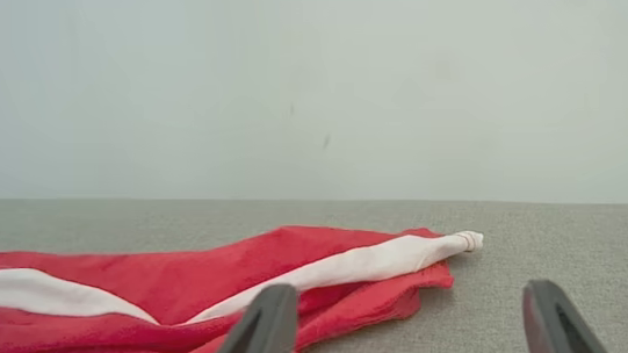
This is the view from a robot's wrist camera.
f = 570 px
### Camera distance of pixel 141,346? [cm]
27.1 cm

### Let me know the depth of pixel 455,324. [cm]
29.5 cm

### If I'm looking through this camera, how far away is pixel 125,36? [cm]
69.2 cm

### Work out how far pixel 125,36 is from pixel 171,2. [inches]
2.6 in

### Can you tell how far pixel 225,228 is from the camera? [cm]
44.9 cm

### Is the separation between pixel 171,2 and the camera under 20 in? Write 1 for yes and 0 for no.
0

